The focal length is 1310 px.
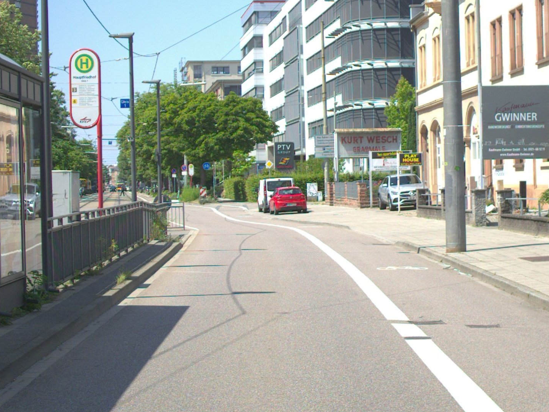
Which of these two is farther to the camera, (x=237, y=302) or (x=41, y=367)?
(x=237, y=302)

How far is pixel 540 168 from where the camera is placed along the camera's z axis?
44.2 m

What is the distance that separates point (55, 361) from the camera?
11330 mm

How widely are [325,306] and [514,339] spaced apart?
3.93 meters

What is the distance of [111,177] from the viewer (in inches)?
903

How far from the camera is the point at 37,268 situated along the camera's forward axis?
46.8 feet

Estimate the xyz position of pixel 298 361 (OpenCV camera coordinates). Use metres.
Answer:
(0.20, 1.33, 11.25)

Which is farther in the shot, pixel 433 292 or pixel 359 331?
pixel 433 292

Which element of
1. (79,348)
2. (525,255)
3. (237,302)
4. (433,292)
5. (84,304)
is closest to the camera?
(79,348)

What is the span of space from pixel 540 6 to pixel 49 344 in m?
34.7

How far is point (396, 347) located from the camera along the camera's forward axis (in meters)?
12.2

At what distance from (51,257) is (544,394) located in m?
7.54

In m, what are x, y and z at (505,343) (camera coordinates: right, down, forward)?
(2.20, 1.31, 12.45)

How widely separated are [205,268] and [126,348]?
437 inches

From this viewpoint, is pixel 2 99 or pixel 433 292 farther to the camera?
pixel 433 292

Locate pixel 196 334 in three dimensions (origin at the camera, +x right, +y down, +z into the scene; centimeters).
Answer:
(-79, 130, 1333)

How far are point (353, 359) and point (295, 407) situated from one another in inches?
95.7

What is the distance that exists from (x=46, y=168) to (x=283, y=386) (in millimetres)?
6228

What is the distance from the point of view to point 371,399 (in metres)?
9.31

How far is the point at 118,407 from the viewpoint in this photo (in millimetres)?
9000

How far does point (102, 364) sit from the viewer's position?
1113cm

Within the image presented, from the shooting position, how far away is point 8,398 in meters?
9.40

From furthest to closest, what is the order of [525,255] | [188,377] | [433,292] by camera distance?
[525,255], [433,292], [188,377]
